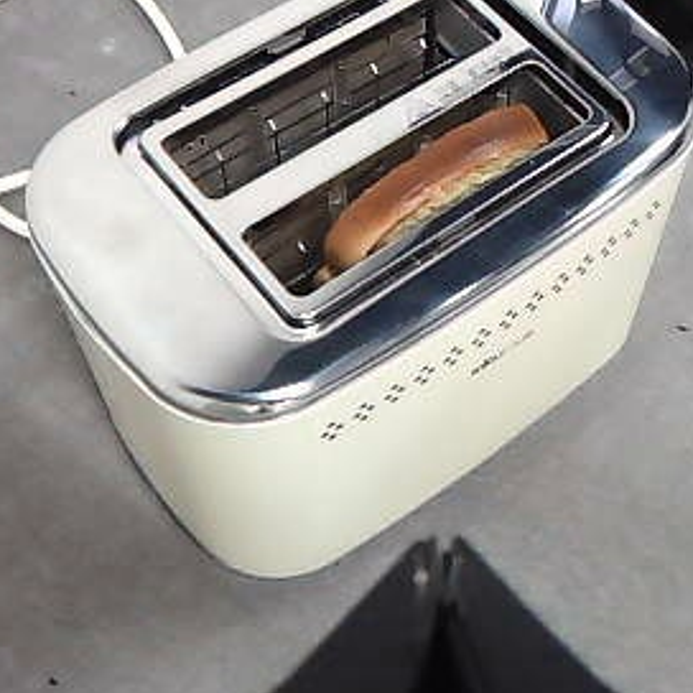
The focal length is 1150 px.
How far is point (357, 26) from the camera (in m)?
0.460
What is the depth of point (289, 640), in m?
0.512
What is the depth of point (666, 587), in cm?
53.3
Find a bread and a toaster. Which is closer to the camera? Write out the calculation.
Bread: at (490, 143), depth ≈ 42.3 cm
Toaster: at (294, 403), depth ≈ 37.4 cm
Depths: 37.4 < 42.3
Closer to the camera: toaster
